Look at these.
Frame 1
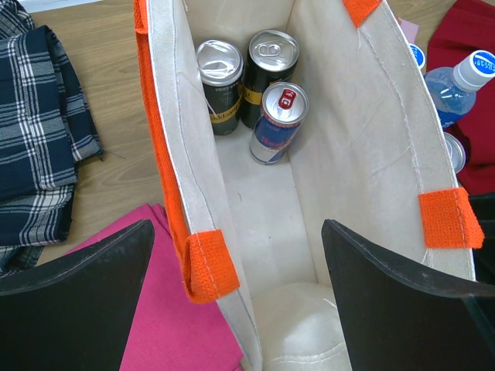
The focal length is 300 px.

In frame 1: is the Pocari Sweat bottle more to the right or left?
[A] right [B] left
A
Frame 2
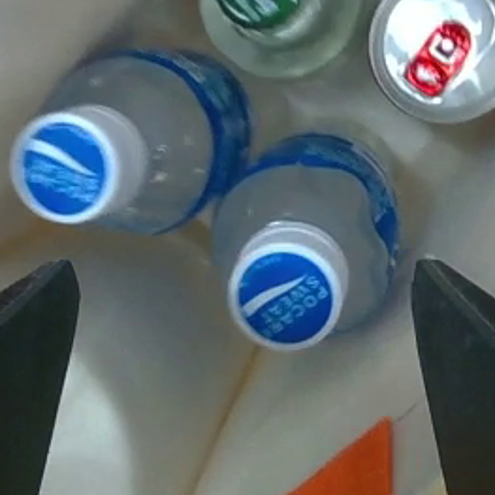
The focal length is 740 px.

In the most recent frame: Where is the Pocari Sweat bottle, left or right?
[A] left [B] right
A
